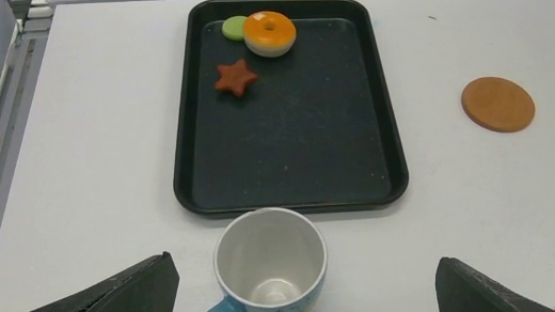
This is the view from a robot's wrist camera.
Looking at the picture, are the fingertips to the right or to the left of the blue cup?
Right
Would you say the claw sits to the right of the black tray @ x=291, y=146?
Yes
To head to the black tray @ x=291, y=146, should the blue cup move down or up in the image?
Up
